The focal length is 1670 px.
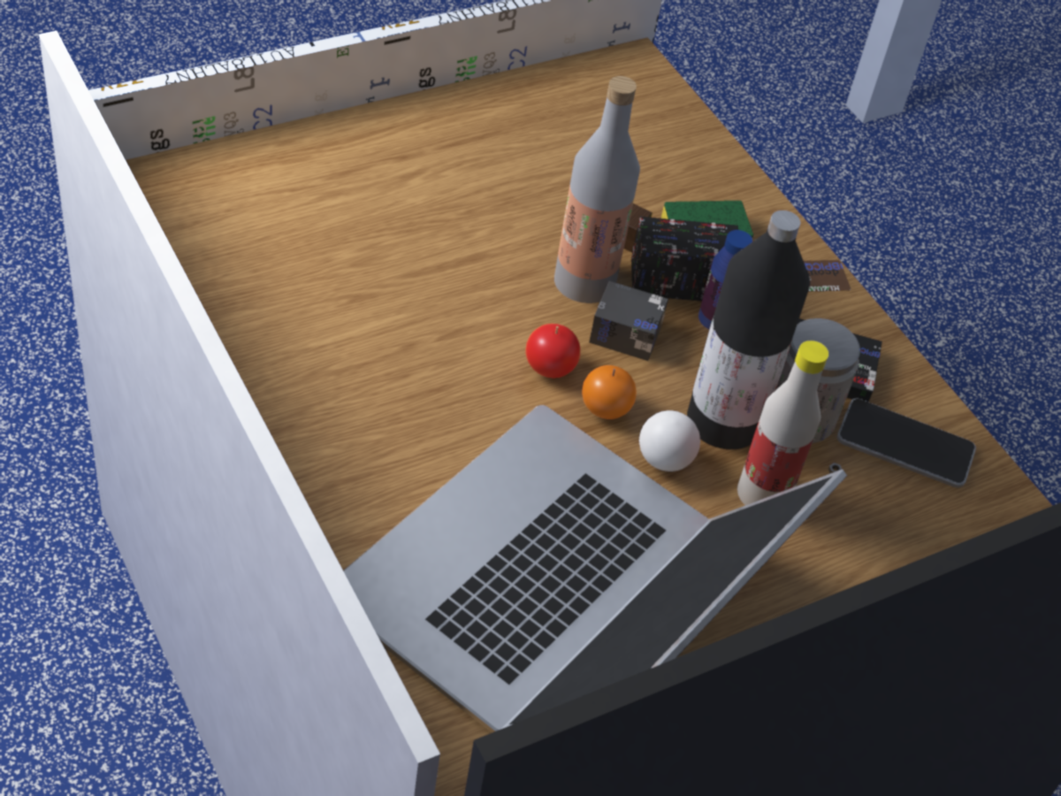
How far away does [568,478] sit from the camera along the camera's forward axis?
181.4 cm

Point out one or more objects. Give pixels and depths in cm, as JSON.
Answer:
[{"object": "bottle", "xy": [750, 335], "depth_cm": 174.7}]

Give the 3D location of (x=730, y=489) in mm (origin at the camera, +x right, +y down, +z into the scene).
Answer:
(222, 101, 1846)

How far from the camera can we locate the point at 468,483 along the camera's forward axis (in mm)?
1794

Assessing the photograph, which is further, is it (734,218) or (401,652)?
(734,218)

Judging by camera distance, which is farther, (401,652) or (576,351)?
(576,351)

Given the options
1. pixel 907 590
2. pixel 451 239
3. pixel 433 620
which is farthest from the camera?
pixel 451 239

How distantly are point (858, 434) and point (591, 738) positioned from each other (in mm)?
766

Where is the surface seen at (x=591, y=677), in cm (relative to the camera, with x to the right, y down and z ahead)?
(5.6, 26.0, 155.1)

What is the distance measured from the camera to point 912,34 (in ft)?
10.89

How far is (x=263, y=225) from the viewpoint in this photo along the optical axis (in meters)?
2.04

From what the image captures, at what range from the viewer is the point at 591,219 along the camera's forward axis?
1.91 meters

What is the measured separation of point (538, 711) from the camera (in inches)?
61.59

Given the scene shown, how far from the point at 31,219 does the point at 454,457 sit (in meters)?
1.48

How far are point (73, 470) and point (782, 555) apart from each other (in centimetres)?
130.8

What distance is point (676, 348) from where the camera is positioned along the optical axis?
1980 mm

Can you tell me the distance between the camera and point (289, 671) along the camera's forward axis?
5.581 ft

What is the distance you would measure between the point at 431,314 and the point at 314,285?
145mm
